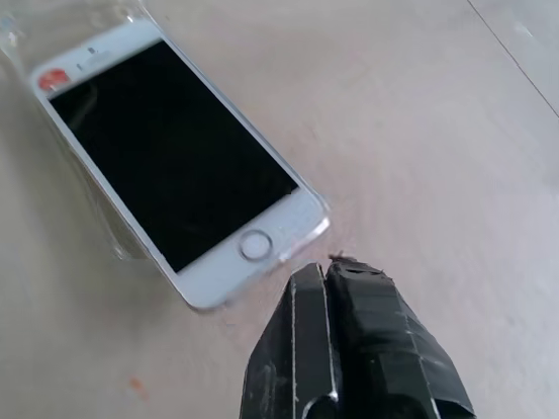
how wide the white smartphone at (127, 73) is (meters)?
0.060 meters

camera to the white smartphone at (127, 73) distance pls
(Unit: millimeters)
163 millimeters

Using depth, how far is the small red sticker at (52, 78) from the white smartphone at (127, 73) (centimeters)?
2.9 centimeters

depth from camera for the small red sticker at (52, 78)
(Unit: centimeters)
15.8 centimeters

